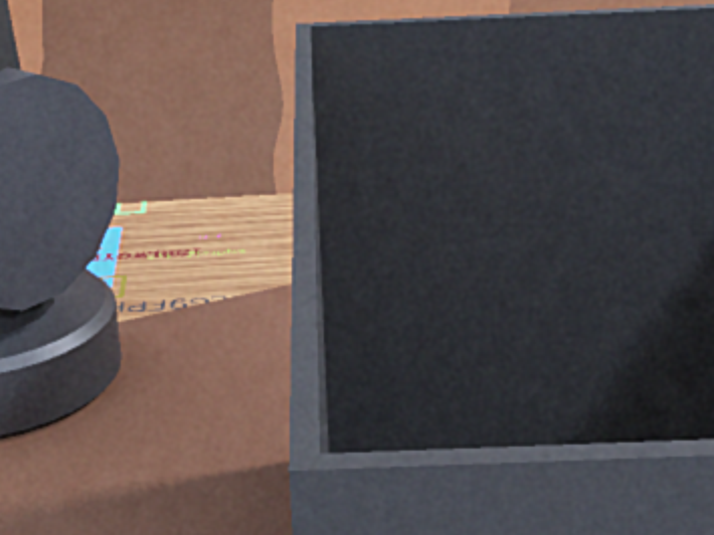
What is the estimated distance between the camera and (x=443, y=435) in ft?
1.932

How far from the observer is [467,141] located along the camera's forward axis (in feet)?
1.784

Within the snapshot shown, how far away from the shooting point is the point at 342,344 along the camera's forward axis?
1.879 feet

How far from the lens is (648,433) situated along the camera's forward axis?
1.940 ft

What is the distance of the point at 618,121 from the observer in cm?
54.3

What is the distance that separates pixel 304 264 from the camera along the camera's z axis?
33.4 cm

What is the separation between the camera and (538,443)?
592 mm

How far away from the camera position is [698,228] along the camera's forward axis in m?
0.559

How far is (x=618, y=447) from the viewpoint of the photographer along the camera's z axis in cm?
25.9
